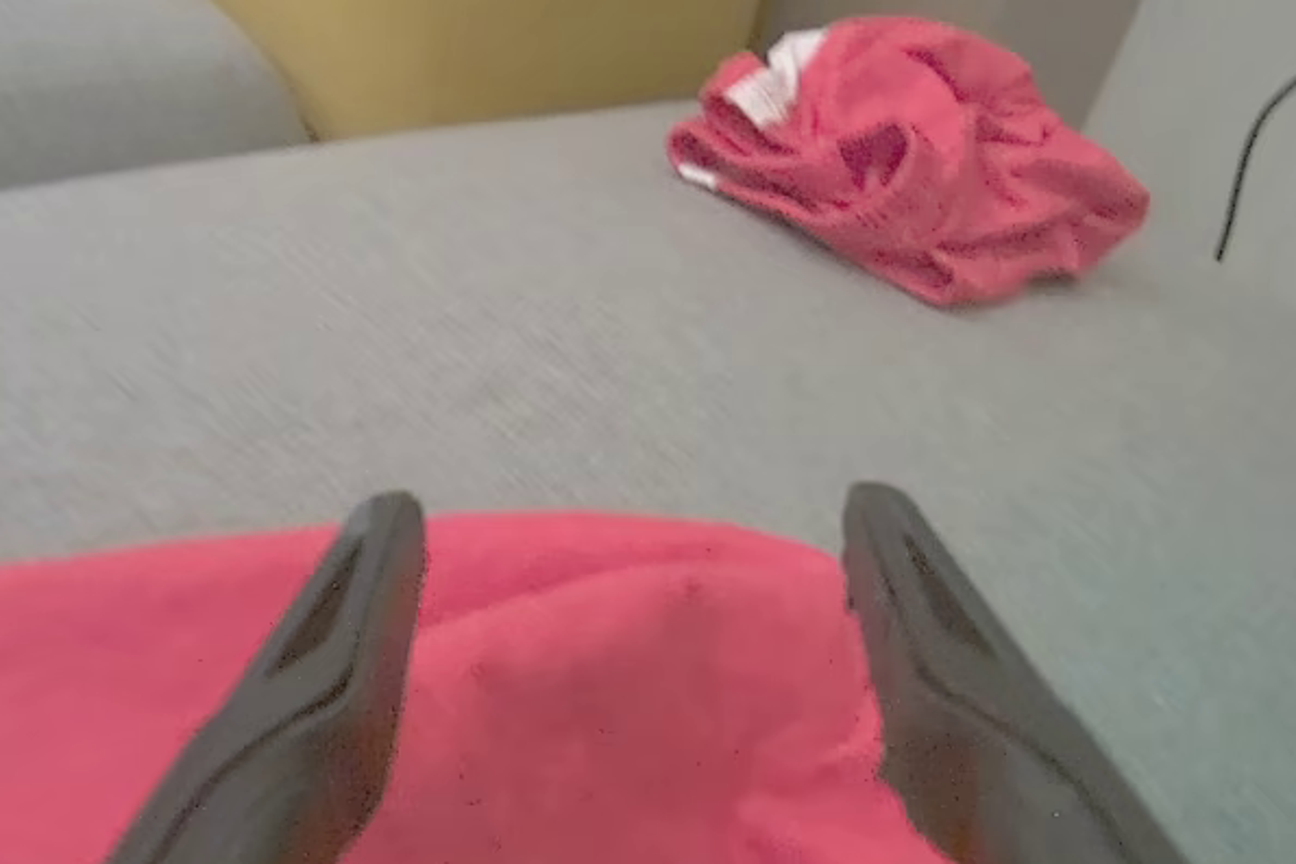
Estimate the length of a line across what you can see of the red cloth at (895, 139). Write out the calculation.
Real span ≈ 17.5 cm
Edges: (735, 57), (1109, 249)
Span in pixels = √((1109 - 735)² + (249 - 57)²) = 420 px
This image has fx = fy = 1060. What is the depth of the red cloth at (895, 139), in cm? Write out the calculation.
Distance = focal length · real span / span in pixels = 1060 · 17.5 / 420 = 44.2 cm
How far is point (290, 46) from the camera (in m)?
0.660
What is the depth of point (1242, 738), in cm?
25.9
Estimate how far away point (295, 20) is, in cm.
65.0
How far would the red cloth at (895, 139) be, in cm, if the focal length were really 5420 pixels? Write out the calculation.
Distance = focal length · real span / span in pixels = 5420 · 17.5 / 420 = 225.8 cm
